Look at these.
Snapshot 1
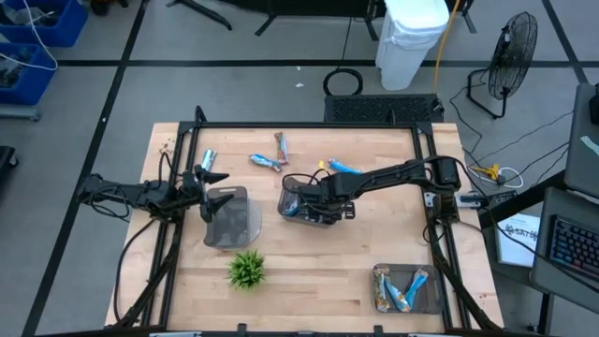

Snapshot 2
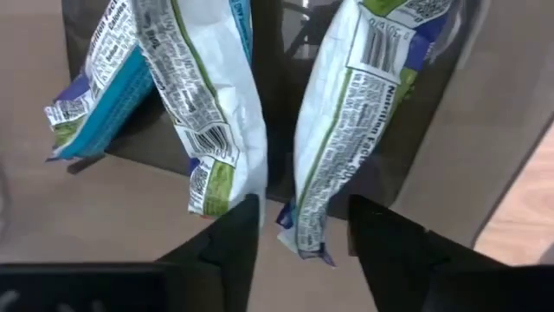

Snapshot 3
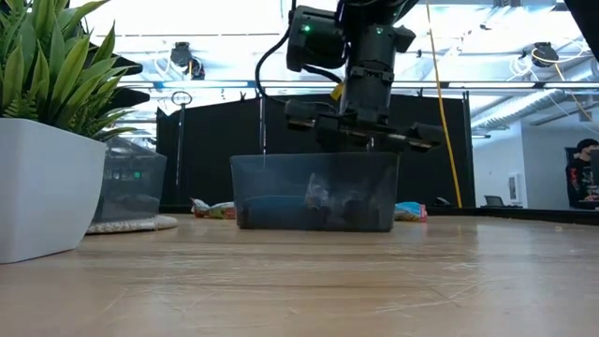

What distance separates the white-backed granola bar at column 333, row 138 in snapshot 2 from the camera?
97 millimetres
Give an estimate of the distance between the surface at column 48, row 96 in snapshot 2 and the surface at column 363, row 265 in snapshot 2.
184 millimetres
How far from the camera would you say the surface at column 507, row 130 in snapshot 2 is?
120 millimetres
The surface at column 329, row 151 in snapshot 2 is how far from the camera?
98 millimetres
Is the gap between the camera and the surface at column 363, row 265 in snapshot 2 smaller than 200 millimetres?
yes
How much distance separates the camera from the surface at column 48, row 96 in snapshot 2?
156 millimetres
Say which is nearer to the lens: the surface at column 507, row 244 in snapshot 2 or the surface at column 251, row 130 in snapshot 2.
the surface at column 251, row 130 in snapshot 2
